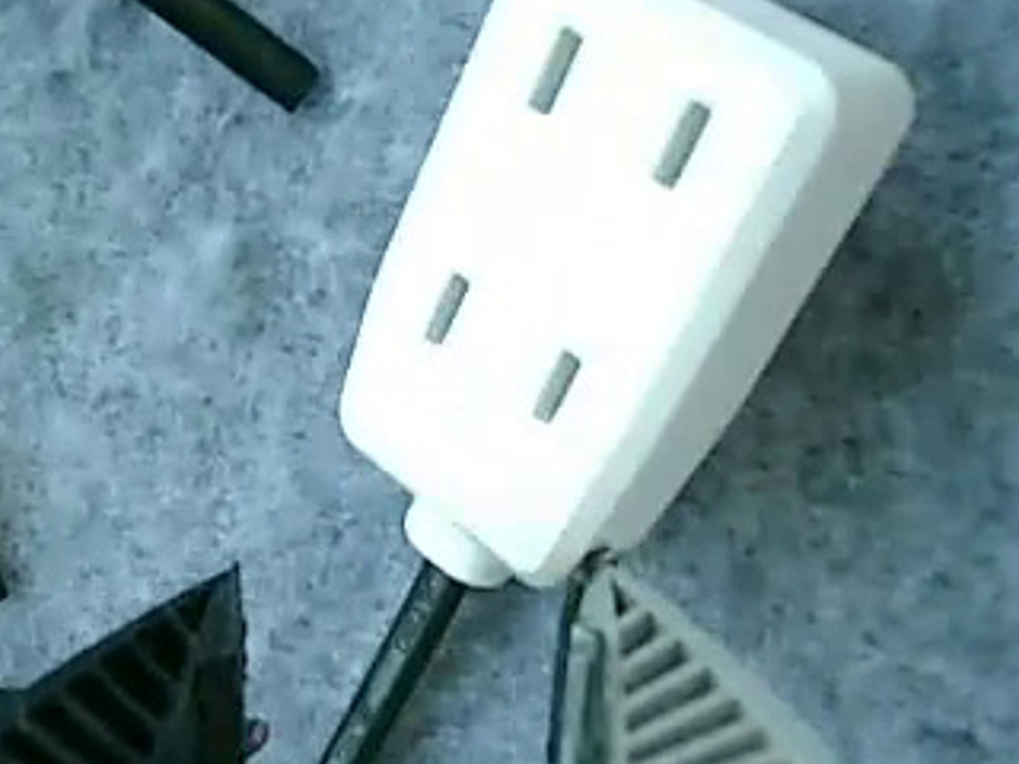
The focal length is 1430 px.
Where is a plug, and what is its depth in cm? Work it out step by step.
Position in the image: (654, 157)
Edge pixels: (415, 190), (762, 364)
Size in the image = sqrt((762 - 415)^2 + (364 - 190)^2) = 388 px
True size ≈ 3.1 cm
Distance from the camera = focal length * true size / size in the image = 1430 * 3.1 / 388 = 11.4 cm
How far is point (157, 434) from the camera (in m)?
0.153
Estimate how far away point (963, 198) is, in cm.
12.1
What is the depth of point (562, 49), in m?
0.111
